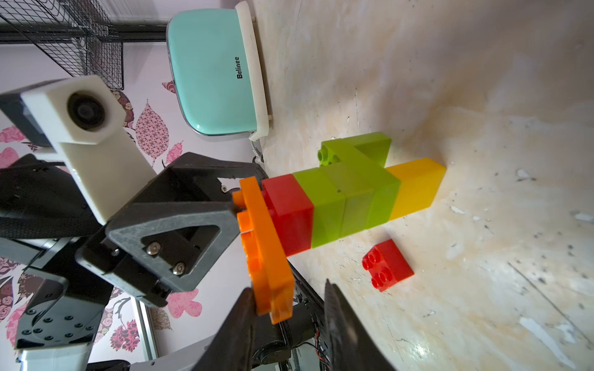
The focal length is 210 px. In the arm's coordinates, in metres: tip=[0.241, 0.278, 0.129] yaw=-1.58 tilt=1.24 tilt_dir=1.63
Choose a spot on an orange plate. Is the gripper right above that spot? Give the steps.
Orange plate: pixel (266, 244)
Spot straight below the gripper: (471, 234)
Gap right in the image: about -0.008 m
Gap up in the image: about 0.026 m (measured in the arm's xy plane; from this camera angle, the point appears below the landing spot)
Image right, in the arm's axes = (cos(yaw), sin(yaw)) = (cos(-1.58), sin(-1.58)) = (-0.009, -1.000)
Image up, in the arm's axes = (-sin(yaw), cos(yaw)) = (1.000, -0.009)
Move = gap right * image right + gap up * image up = -0.008 * (-0.009, -1.000) + 0.026 * (1.000, -0.009) = (0.026, 0.008) m
Goal = tip + move = (0.241, 0.278) + (0.026, 0.008) = (0.267, 0.286) m
Length of the move = sqrt(0.026^2 + 0.008^2) = 0.027 m
Lined up (within 0.02 m)? 0.027 >= 0.02, so no
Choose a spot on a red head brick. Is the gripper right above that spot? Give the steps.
Red head brick: pixel (289, 212)
Spot straight below the gripper: (471, 234)
Gap right in the image: about -0.025 m
Gap up in the image: about 0.025 m
Image right, in the arm's axes = (cos(yaw), sin(yaw)) = (cos(-1.58), sin(-1.58)) = (-0.009, -1.000)
Image up, in the arm's axes = (-sin(yaw), cos(yaw)) = (1.000, -0.009)
Move = gap right * image right + gap up * image up = -0.025 * (-0.009, -1.000) + 0.025 * (1.000, -0.009) = (0.025, 0.025) m
Goal = tip + move = (0.241, 0.278) + (0.025, 0.025) = (0.266, 0.303) m
Length of the move = sqrt(0.025^2 + 0.025^2) = 0.035 m
Lined up (within 0.02 m)? 0.035 >= 0.02, so no
